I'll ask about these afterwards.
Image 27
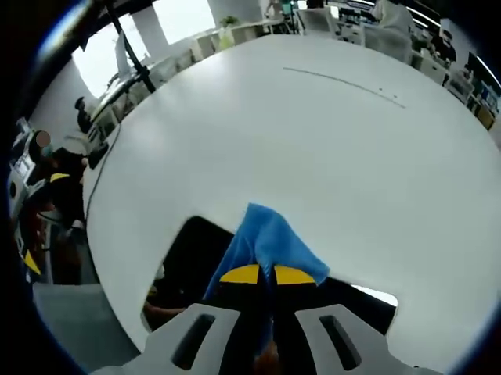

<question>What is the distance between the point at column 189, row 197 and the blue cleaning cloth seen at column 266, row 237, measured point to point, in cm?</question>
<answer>11.2cm</answer>
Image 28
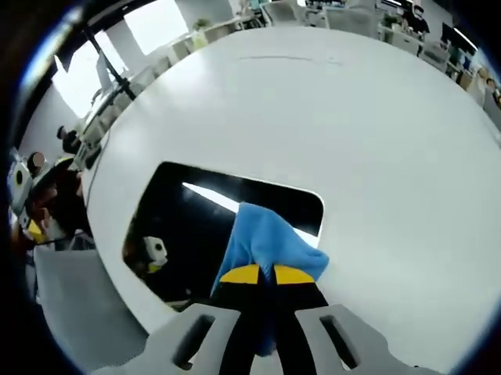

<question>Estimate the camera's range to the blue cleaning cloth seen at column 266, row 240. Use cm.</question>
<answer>11.5cm</answer>
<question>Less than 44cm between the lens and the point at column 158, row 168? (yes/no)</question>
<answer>yes</answer>
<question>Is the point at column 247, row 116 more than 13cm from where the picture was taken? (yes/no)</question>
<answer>yes</answer>
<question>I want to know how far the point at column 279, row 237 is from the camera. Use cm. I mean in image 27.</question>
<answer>11.8cm</answer>
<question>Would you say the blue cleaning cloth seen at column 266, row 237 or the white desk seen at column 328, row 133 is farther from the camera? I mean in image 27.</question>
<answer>the white desk</answer>
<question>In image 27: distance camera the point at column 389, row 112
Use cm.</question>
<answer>20.1cm</answer>
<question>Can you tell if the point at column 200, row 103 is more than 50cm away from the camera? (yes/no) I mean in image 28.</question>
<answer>no</answer>
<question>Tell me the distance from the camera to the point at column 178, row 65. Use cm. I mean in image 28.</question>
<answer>54.0cm</answer>
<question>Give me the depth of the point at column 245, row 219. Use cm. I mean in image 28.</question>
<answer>13.0cm</answer>
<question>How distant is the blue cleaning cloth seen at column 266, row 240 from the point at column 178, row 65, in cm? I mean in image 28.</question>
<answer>85.0cm</answer>
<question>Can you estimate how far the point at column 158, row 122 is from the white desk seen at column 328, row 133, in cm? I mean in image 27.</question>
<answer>34.1cm</answer>
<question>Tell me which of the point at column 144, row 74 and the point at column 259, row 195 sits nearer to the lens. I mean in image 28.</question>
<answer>the point at column 259, row 195</answer>
